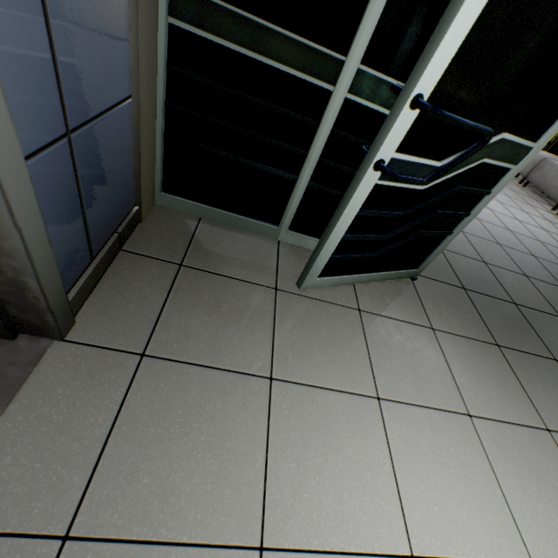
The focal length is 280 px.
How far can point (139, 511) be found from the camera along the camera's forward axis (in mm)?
758

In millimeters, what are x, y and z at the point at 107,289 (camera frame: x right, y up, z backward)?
(-722, -42, -1176)

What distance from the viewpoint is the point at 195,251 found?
4.89ft

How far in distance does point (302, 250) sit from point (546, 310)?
87.0 inches

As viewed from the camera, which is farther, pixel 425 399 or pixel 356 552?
pixel 425 399

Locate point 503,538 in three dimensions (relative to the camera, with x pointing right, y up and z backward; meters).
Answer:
(0.82, -0.94, -1.01)

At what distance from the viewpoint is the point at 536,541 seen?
1.04m

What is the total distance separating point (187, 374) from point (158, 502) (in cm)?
38

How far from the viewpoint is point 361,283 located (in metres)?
1.77

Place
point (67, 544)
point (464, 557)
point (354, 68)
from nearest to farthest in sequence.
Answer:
1. point (67, 544)
2. point (464, 557)
3. point (354, 68)

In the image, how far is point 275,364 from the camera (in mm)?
1191

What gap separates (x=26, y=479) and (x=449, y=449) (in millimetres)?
1470

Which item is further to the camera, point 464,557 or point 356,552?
point 464,557

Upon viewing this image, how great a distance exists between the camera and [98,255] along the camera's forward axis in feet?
3.78

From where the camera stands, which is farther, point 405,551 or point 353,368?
point 353,368

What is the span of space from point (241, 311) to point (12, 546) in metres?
0.93

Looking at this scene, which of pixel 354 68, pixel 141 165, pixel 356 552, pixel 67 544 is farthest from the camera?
pixel 141 165

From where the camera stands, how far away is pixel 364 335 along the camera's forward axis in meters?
1.48

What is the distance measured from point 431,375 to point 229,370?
1.04 m

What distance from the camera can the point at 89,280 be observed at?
109cm

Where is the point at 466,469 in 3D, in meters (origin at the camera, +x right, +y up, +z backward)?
(0.77, -0.78, -1.15)

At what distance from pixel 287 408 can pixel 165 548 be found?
0.52 meters

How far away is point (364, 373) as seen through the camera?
131 centimetres
